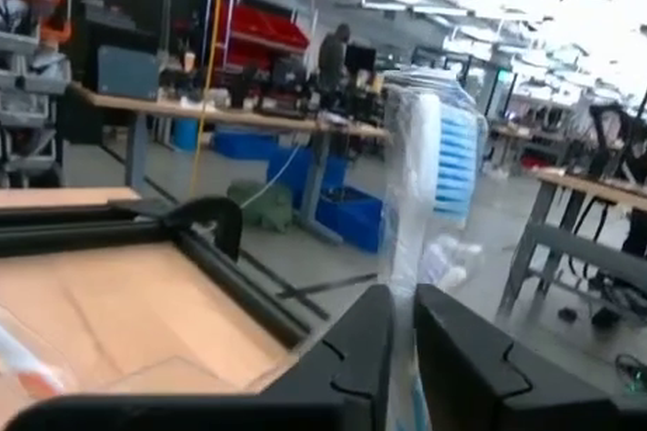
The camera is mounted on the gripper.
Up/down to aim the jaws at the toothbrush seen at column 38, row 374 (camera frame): Down
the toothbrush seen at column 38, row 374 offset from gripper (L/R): 8 inches left
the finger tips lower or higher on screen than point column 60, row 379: Higher
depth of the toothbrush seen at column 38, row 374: 11 inches
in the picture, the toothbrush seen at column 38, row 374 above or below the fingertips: Below
